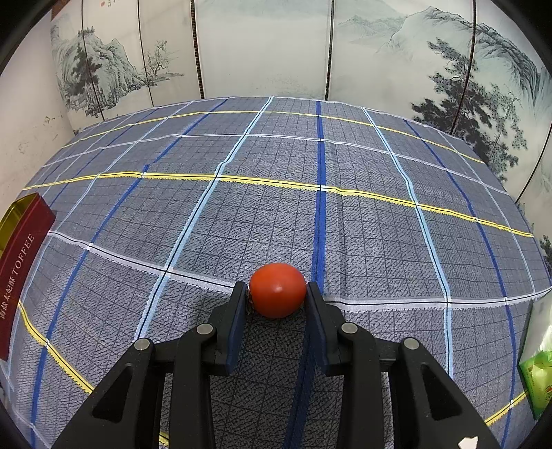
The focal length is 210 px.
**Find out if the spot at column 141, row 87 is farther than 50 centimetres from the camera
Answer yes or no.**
yes

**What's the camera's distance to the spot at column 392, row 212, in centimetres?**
About 17.2 centimetres from the camera.

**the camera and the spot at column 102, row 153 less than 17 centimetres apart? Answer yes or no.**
no

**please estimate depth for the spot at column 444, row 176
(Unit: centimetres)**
Estimated at 22.1 centimetres.

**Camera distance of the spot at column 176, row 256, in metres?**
Depth: 0.144 metres.

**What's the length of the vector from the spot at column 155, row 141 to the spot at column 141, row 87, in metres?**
About 1.026 metres, straight-line.

